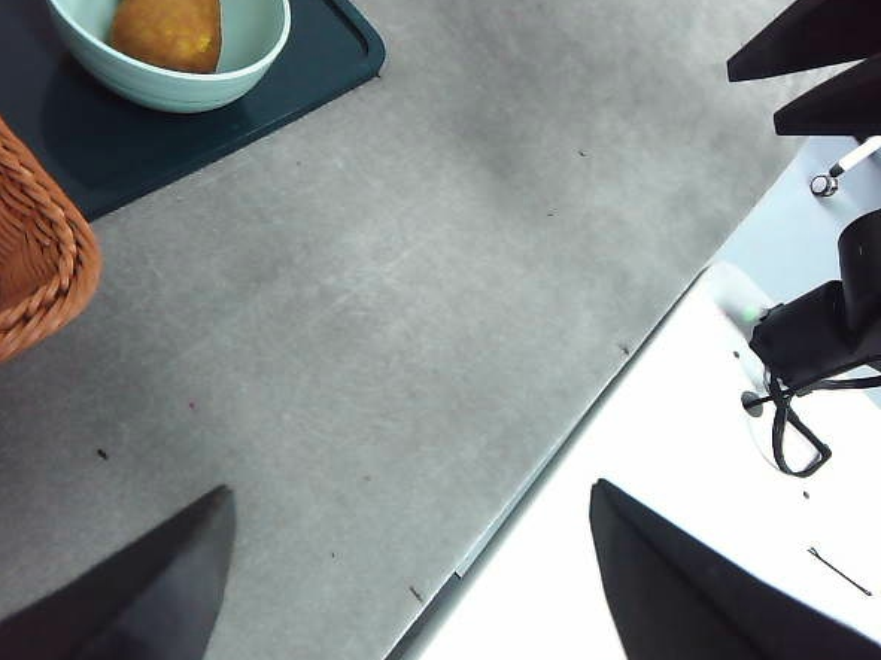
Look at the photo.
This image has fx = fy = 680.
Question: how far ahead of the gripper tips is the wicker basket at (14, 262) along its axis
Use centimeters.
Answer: Approximately 16.6 cm.

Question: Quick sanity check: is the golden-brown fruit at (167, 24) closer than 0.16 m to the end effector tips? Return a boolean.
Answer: False

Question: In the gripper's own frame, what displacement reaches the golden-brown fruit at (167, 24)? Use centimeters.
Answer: Left 12.6 cm / up 9.9 cm / forward 27.2 cm.

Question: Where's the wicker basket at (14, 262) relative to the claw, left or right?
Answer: left

